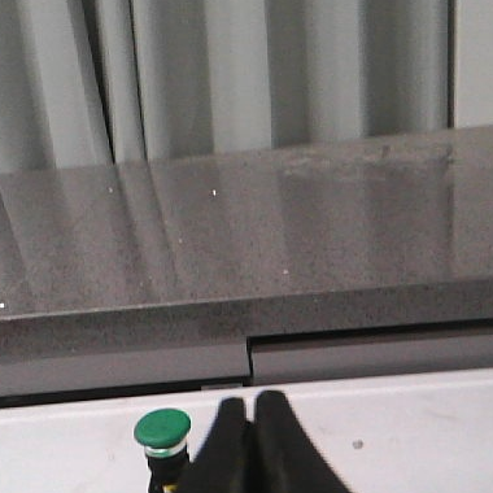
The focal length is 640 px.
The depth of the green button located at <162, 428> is 0.427 m.
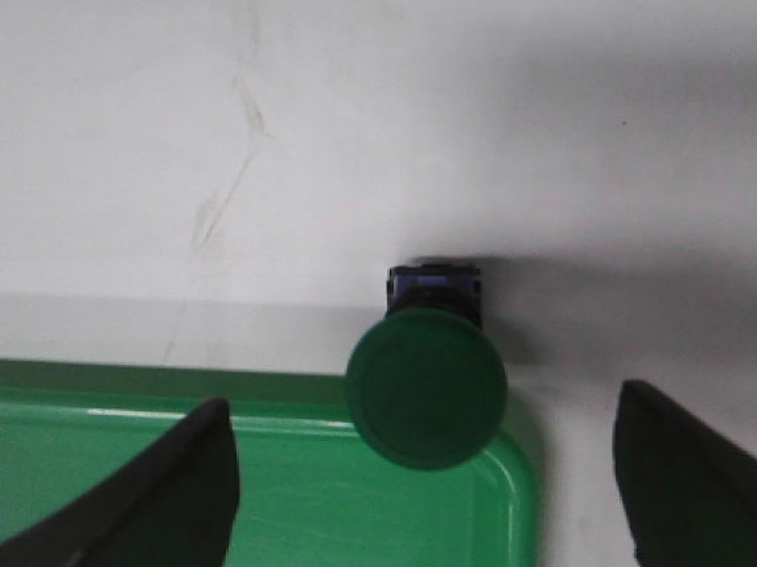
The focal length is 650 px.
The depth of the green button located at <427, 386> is 0.155 m.
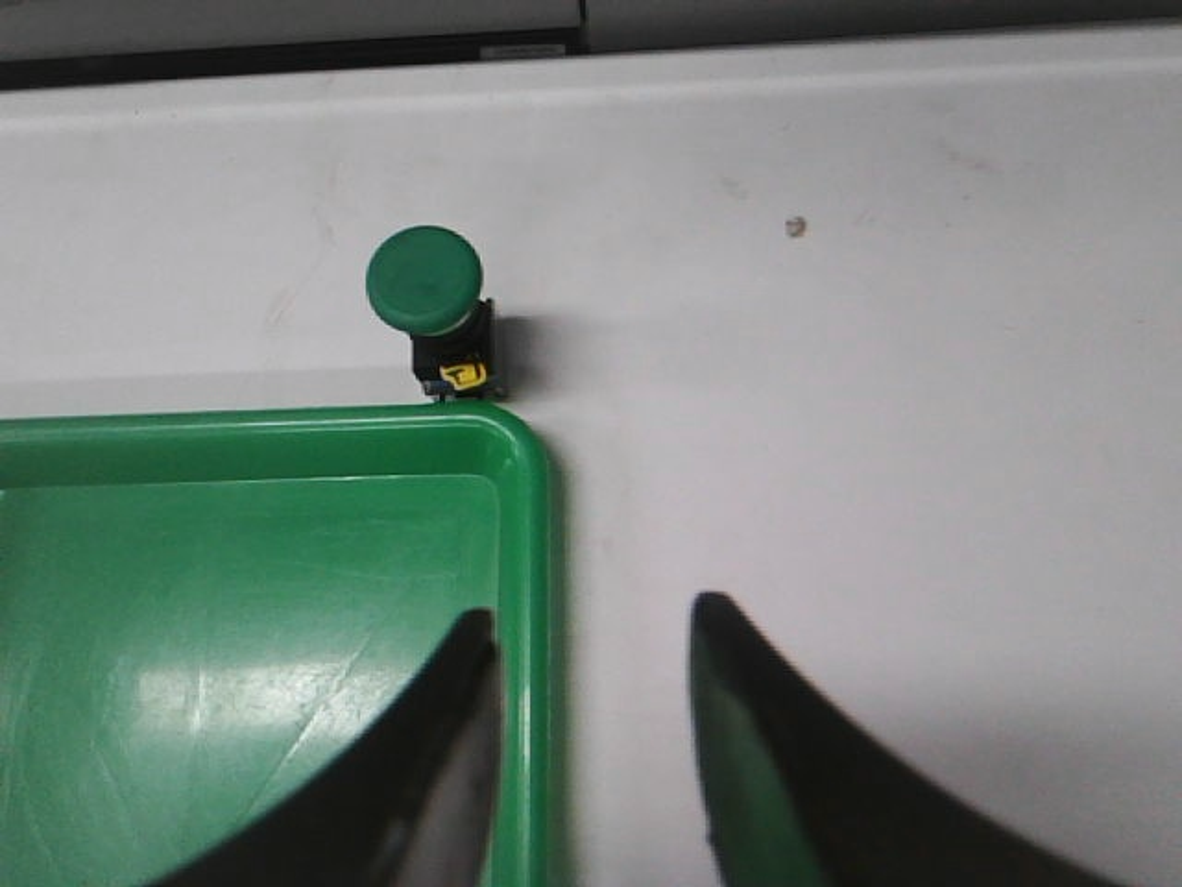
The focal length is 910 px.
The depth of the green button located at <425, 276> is 0.296 m.
